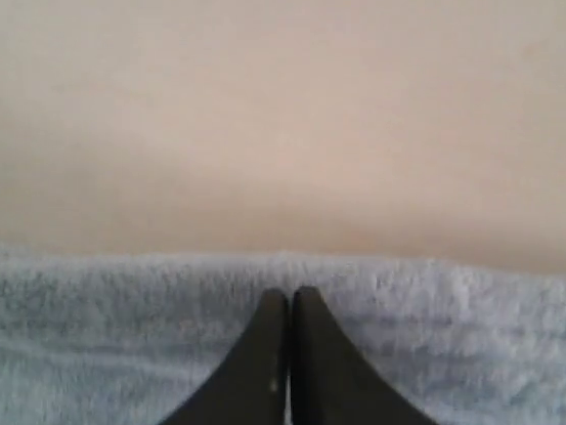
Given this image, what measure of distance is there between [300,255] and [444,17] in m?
0.085

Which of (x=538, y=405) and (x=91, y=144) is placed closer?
(x=538, y=405)

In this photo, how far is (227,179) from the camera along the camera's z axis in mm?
159

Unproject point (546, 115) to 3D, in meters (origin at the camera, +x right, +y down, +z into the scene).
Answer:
(0.072, -0.027, 0.137)

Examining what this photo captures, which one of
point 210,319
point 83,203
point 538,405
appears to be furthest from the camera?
point 83,203

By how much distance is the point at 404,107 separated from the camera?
149mm

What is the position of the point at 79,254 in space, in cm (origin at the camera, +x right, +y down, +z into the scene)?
(-6.6, 1.3, 16.6)

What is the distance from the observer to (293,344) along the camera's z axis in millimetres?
101

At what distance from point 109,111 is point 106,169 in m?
0.022

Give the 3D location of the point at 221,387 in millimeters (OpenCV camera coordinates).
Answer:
(-9, 26, 77)

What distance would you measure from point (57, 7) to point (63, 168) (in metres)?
0.069

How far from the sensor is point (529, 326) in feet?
0.411

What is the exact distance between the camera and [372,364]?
13.1cm

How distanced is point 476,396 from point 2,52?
20.6 centimetres

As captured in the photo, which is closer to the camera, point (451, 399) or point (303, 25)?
point (451, 399)

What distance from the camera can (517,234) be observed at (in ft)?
0.432

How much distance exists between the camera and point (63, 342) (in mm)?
158

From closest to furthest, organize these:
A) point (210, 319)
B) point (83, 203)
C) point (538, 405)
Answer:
point (538, 405)
point (210, 319)
point (83, 203)

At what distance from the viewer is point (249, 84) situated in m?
0.166

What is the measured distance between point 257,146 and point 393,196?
46mm

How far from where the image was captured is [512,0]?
0.484 ft

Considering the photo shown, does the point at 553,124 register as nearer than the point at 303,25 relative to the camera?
Yes

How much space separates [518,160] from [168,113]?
0.364 feet
